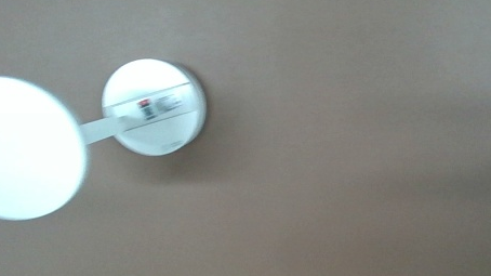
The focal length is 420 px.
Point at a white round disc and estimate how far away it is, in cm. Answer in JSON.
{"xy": [21, 149], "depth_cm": 33.7}
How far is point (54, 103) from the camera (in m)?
0.33
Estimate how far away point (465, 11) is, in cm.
51.1
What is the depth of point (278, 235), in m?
0.59
